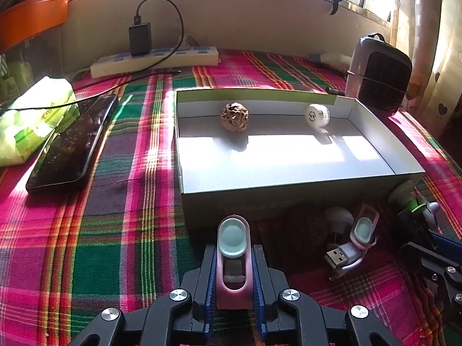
**Question:** Is the brown walnut less than 1 cm wide from edge to edge? (Y/N)
**Answer:** N

**Question:** With the brown walnut as the destination, does the plaid cloth seen at (87,238) travel closer to the camera or farther from the camera?
**Answer:** Farther

**Question:** The open grey box seen at (291,198) doesn't move. Which way, right or left, does the plaid cloth seen at (87,238) need to travel in the image to reach it?
**Answer:** Right

**Question:** Which direction must the phone be moved, horizontally, to be centred in the photograph?
**Answer:** Right

**Question:** In terms of the image's left and right, which way does the brown walnut go to reach the phone?
**Answer:** Left

**Question:** Along the camera's axes, how far is it from the open grey box seen at (291,198) to the small white roll seen at (317,115) in each of left/right, up/down and forward/back?
**Answer:** Right by 5.8 cm, up by 9.4 cm, forward by 8.7 cm

**Question:** On screen, is the open grey box seen at (291,198) positioned down or up compared with the brown walnut?
**Answer:** Down

